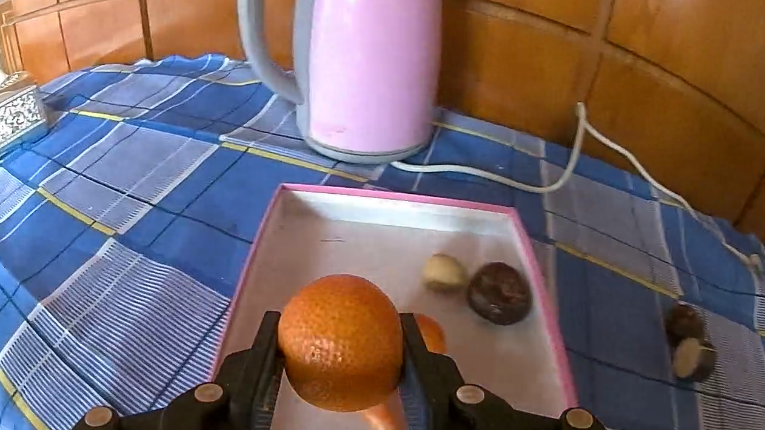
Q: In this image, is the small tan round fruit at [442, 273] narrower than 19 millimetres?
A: Nope
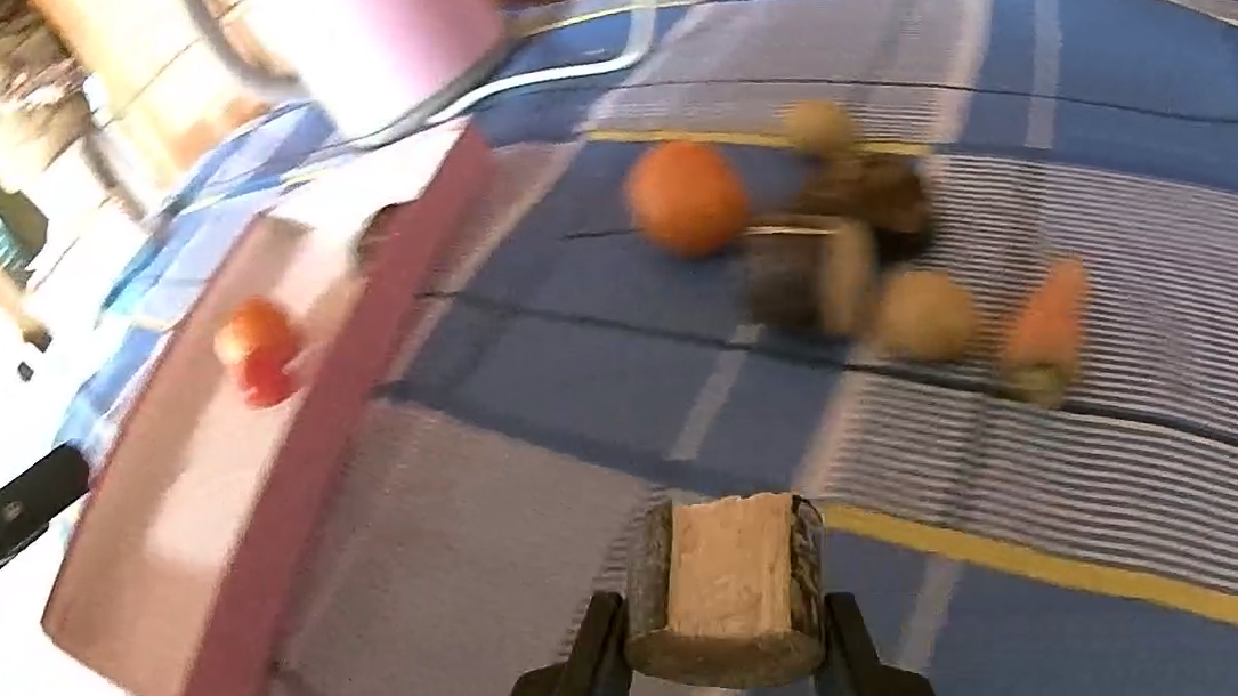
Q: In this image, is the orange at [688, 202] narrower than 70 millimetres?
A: Yep
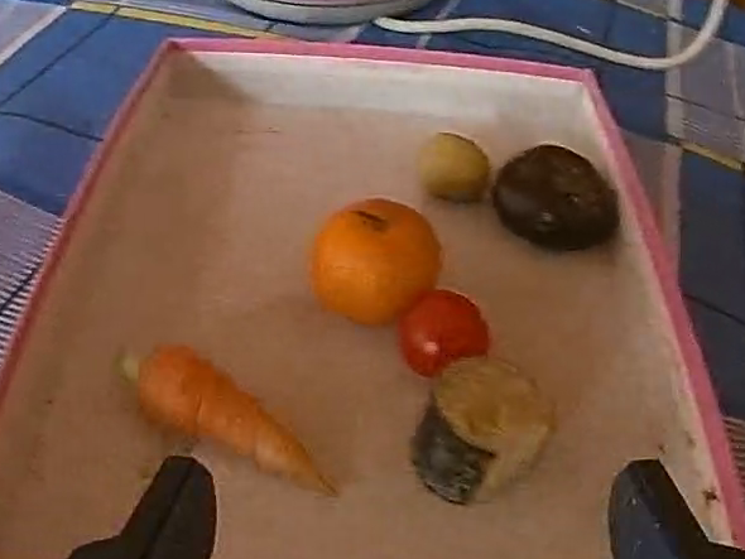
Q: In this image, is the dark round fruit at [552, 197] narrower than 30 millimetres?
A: Nope
